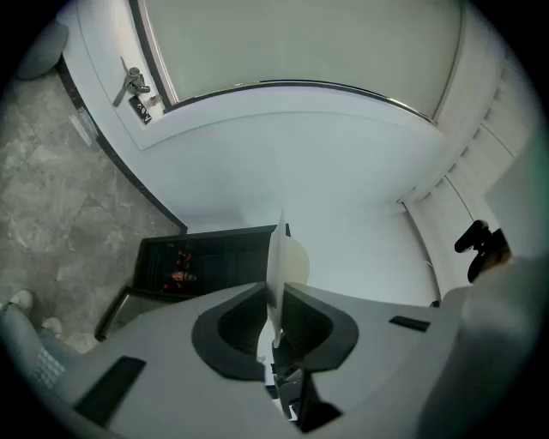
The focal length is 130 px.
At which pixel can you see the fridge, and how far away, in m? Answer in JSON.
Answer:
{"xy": [207, 258], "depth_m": 0.876}

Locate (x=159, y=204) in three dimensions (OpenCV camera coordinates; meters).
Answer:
(-0.900, -0.115, 0.818)

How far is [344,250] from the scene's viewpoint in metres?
1.066

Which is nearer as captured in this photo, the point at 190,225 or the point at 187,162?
the point at 187,162

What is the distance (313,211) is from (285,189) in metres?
0.425

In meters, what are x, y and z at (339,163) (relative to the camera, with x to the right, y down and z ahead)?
(0.423, -0.368, 0.764)

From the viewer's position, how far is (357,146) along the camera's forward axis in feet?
2.169

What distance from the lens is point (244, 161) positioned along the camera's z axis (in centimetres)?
68.8

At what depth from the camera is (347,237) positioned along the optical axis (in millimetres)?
1119

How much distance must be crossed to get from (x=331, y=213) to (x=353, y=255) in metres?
0.455

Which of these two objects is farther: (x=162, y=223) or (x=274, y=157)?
(x=162, y=223)

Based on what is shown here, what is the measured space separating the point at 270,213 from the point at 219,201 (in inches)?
17.51

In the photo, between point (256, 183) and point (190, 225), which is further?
point (190, 225)

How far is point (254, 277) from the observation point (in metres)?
0.834

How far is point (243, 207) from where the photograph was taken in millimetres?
1013

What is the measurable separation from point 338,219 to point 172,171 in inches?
55.03

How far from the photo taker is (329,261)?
1.025 metres

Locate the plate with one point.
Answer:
(276,258)

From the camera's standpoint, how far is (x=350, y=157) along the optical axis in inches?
28.65
